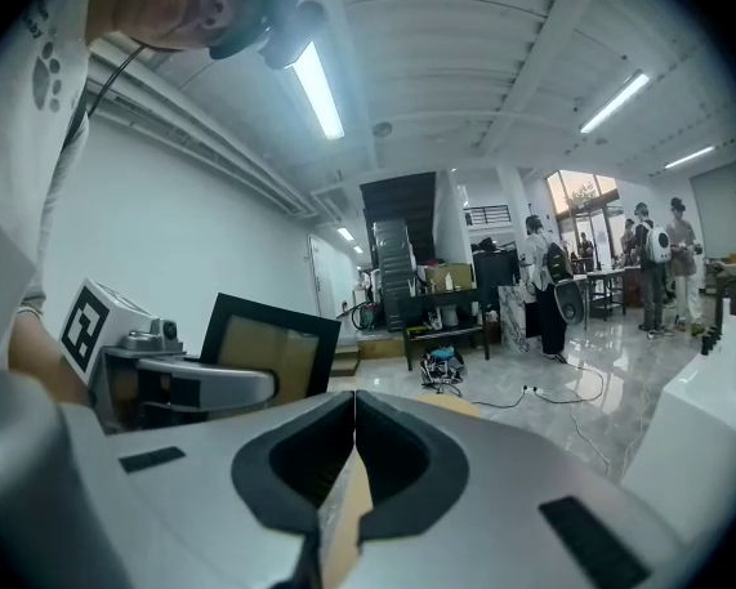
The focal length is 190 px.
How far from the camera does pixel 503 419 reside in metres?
1.056

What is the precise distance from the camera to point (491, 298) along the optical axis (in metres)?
2.664

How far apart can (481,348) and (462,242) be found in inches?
59.63

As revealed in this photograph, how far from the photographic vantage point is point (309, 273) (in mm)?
3804

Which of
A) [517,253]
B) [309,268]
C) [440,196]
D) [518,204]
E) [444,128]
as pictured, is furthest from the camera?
[309,268]

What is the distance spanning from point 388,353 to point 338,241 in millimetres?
3433

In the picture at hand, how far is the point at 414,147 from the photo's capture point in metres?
2.333

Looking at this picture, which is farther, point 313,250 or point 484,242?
point 313,250

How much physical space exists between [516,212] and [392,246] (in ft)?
6.259

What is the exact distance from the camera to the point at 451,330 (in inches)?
87.73

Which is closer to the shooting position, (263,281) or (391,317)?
(263,281)

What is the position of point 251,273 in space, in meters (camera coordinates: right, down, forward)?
(-1.407, -0.258, 2.127)

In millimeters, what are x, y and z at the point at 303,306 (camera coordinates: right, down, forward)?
(-1162, 208, 3380)

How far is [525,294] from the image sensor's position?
1941mm

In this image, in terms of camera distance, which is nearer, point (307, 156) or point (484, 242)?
point (307, 156)

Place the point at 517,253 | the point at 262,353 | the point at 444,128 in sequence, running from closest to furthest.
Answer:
the point at 262,353, the point at 444,128, the point at 517,253

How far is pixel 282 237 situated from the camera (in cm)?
292.3

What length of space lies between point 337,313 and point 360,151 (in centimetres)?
387.4

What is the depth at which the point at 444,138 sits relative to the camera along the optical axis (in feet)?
7.041

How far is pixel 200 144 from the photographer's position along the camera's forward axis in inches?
46.67

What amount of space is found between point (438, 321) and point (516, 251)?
1.754 metres

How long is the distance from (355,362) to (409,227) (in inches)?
110.96

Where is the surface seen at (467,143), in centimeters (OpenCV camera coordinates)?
(146.0, -217.0, 226.2)
